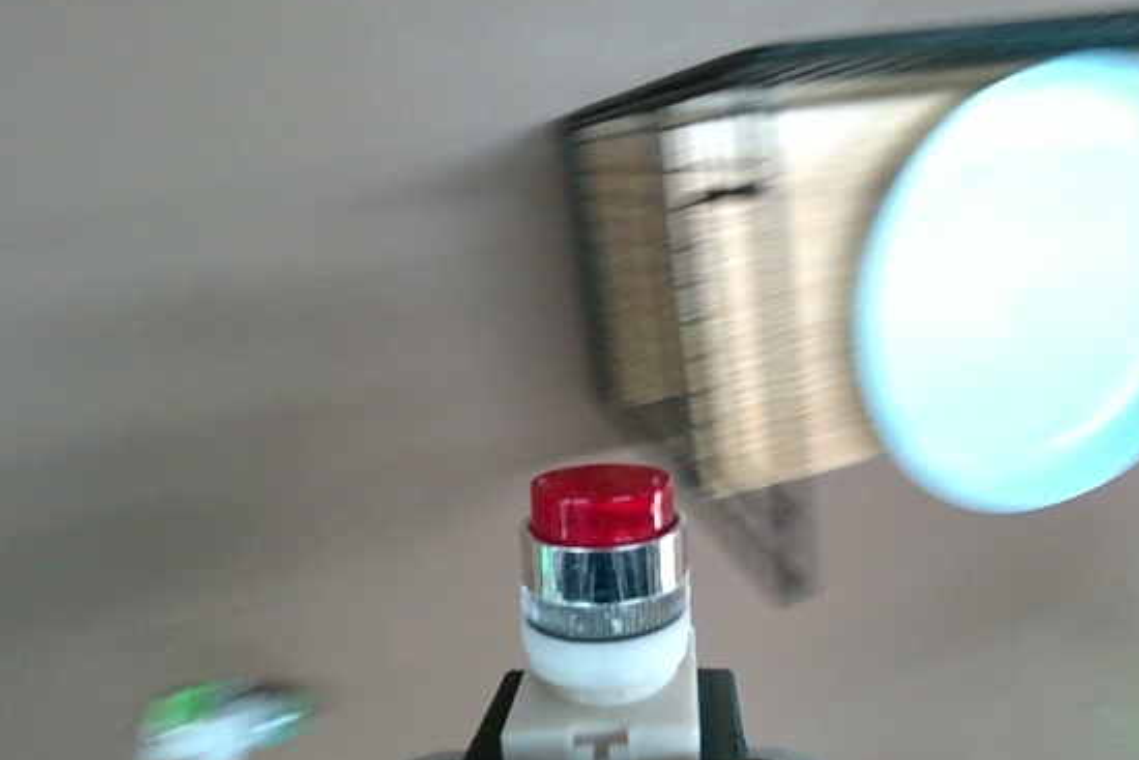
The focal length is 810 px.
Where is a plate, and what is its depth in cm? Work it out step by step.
Position in the image: (1050, 268)
Edges: (1052, 61), (1052, 504)
Span in the image = 504 - 61 = 443 px
Actual span ≈ 19.3 cm
Depth = focal length * actual span / span in the image = 810 * 19.3 / 443 = 35.3 cm
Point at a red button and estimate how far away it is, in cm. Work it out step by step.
Position in the image: (605, 506)
Edges: (533, 506), (674, 506)
Span in the image = 674 - 533 = 141 px
Actual span ≈ 2.3 cm
Depth = focal length * actual span / span in the image = 810 * 2.3 / 141 = 13.2 cm
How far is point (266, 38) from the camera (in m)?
0.37
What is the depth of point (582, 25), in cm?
41.0
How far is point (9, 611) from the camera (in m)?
0.40
